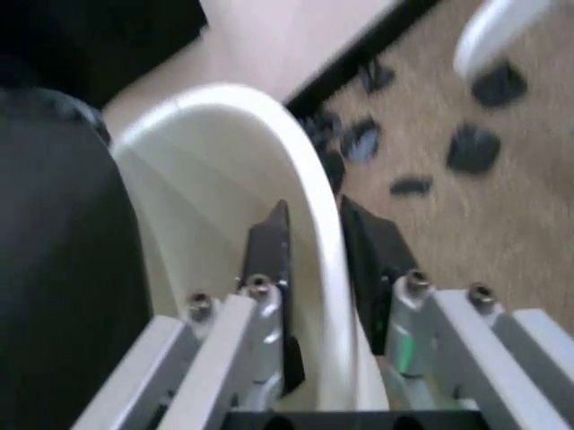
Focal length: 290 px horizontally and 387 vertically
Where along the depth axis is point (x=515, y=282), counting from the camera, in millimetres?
300 millimetres
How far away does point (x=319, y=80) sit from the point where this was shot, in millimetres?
501 millimetres
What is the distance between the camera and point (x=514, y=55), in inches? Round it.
16 inches
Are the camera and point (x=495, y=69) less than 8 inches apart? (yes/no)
no
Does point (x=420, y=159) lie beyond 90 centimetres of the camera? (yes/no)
no
